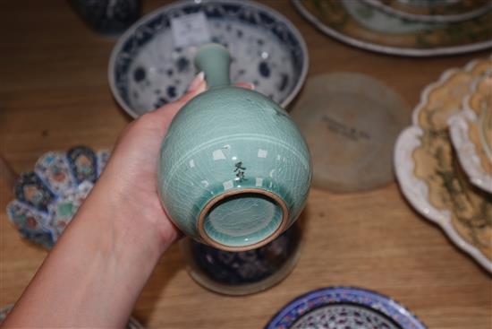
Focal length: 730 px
Query: Any idea how wide the celadon vase at (233, 164) is in centimeters? Reply in plain English.
Result: My estimate is 12 cm.
Query: Estimate the distance that separates the ceramic plate at (351, 130) and the blue and white bowl at (243, 264). Use centimeters. Reply in plain English.
Result: They're about 24 cm apart.
Query: Before the grasp: does the ceramic plate at (351, 130) fit within a 20 cm grip aperture?
Result: Yes
Query: So how far away from us is the cloisonne enamel dish at (54, 193) in this picture in centimeters? Reply in plain English.
Result: 77 cm.
